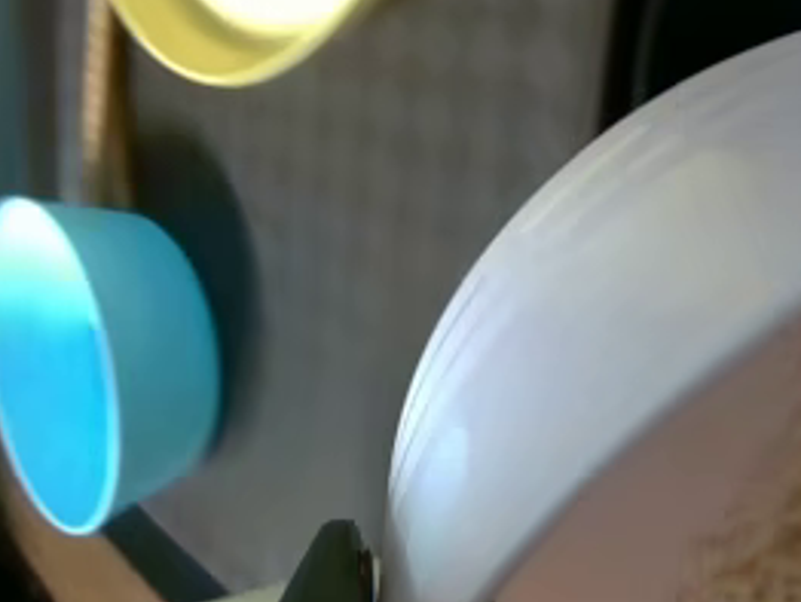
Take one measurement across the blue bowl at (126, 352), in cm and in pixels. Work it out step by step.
Real span ≈ 10.6 cm
Edge pixels: (80, 209), (118, 512)
Apparent span = √((118 − 80)² + (512 − 209)²) = 305 px
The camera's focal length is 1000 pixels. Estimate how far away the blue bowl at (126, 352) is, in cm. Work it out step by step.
Distance = focal length × real span / apparent span = 1000 × 10.6 / 305 = 34.8 cm
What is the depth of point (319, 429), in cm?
30.5
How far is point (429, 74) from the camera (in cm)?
24.7
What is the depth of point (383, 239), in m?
0.269
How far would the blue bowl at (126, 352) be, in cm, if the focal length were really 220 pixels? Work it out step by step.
Distance = focal length × real span / apparent span = 220 × 10.6 / 305 = 7.6 cm
